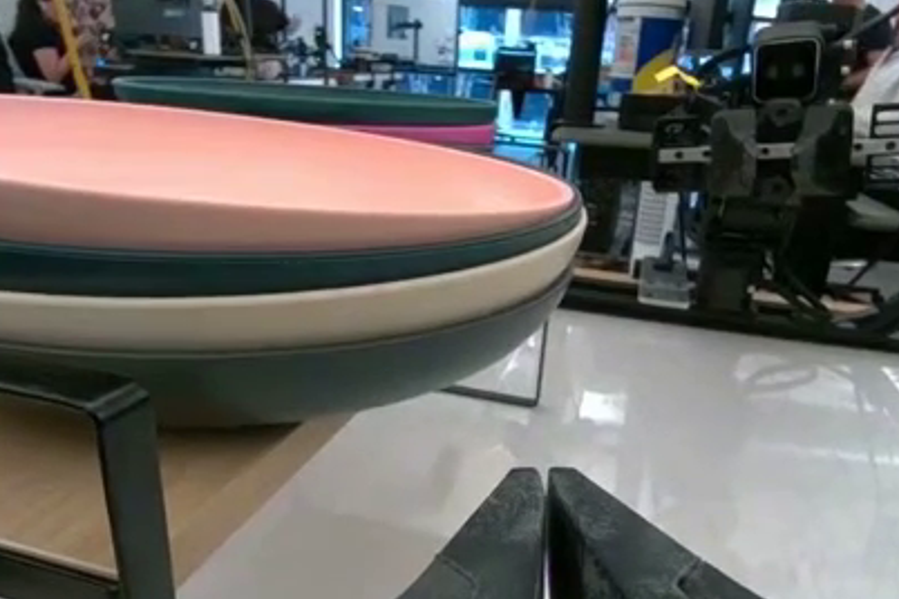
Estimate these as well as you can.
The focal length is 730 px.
jaw tips to the dark grey plate at [276, 387] forward along the tool axis: 1.2 in
claw alignment to the dark grey plate at [276, 387]: 1.9 in to the left, then 0.3 in up
